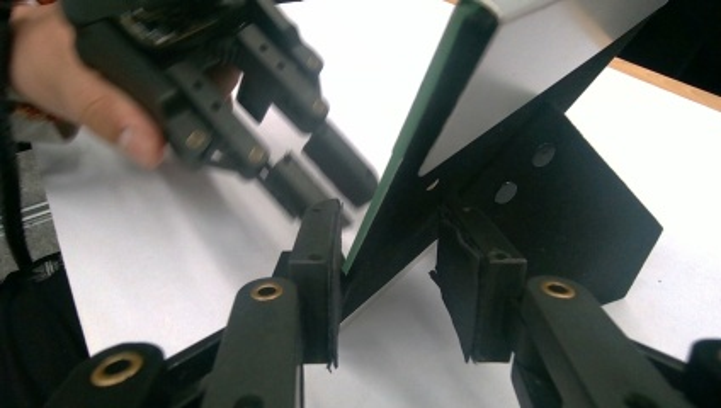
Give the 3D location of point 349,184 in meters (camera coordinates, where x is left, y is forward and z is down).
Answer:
(0.005, 0.170, -0.009)

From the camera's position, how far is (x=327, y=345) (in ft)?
0.24

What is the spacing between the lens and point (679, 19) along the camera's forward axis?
1277mm

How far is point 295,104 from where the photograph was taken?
0.551ft

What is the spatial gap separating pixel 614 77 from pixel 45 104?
471 mm

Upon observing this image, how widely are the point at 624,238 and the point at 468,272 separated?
136mm

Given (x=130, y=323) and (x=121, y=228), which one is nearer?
(x=130, y=323)

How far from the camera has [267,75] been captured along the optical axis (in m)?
0.17

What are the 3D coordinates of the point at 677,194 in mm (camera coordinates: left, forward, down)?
(-222, 257, -6)

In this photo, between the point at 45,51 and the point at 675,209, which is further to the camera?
the point at 675,209

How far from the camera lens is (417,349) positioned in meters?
0.17

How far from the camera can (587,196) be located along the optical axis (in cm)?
15.3

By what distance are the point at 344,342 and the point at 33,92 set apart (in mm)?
187

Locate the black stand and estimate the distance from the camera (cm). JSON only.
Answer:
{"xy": [585, 223], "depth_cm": 15.9}

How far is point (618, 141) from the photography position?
11.75 inches

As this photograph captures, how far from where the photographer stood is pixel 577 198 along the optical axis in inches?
5.97

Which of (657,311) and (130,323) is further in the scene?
(657,311)

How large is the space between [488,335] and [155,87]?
13.9cm
